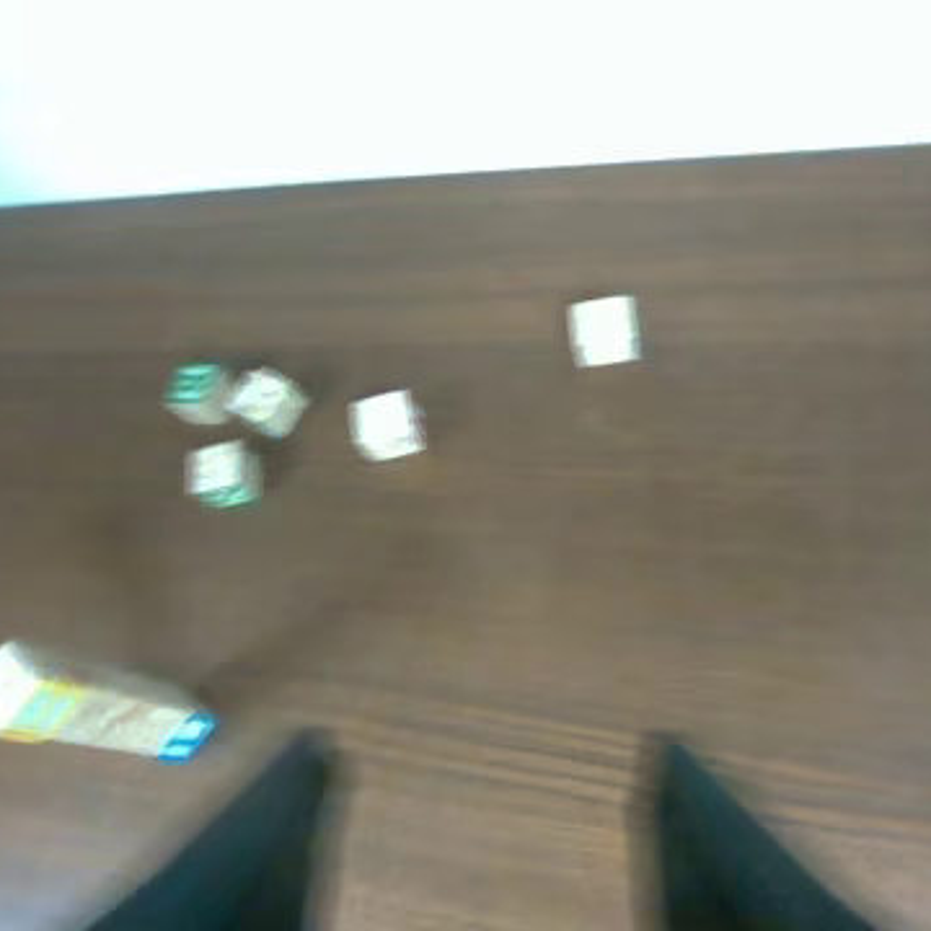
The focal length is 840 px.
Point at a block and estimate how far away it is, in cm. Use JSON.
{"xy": [389, 422], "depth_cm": 51.7}
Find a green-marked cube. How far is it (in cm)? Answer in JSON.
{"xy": [221, 466], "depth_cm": 53.3}
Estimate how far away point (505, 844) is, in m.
0.431
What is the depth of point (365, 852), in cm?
44.6
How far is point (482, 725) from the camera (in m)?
0.459
